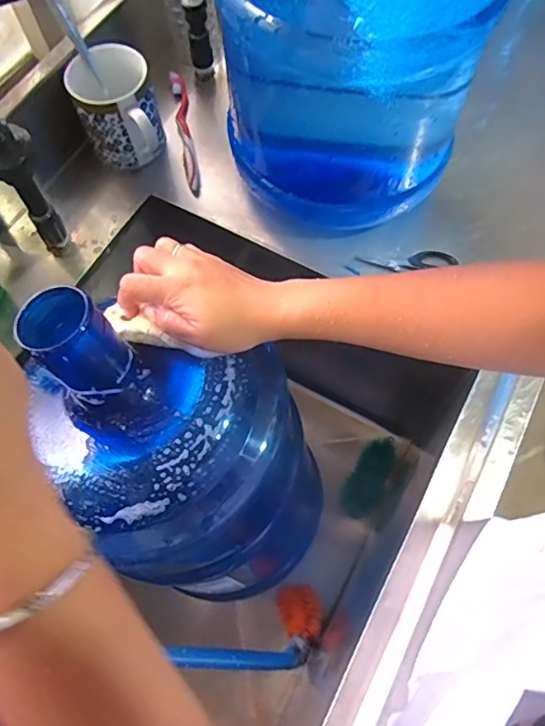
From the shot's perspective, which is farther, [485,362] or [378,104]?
[378,104]

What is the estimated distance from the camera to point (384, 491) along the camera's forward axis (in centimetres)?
83.5

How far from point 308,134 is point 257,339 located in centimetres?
27.8

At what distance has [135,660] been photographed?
8.97 inches

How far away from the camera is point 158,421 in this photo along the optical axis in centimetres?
40.2

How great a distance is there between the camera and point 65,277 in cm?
64.2

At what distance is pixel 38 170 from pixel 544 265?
1.887 feet

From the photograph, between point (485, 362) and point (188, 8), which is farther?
point (188, 8)

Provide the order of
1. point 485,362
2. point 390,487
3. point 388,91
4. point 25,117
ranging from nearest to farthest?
point 485,362 < point 388,91 < point 25,117 < point 390,487

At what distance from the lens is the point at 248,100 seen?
53.9cm

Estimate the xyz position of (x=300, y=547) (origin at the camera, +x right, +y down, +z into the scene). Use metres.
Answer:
(0.039, 0.250, 0.715)

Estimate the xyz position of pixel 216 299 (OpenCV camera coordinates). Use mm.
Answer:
(-42, -48, 401)

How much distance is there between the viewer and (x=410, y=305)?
1.235ft

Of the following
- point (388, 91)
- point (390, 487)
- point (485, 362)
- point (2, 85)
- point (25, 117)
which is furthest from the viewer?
point (390, 487)

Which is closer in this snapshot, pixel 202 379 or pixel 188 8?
pixel 202 379

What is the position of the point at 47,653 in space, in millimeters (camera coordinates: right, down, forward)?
(-87, 113, 204)

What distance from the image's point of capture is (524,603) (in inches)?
10.62

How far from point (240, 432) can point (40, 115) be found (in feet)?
1.518

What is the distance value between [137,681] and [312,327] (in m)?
0.255

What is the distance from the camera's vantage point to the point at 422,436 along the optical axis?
2.843ft

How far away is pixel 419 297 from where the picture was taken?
37.4cm

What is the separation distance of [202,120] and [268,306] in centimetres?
41.4

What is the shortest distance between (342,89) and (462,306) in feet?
0.944
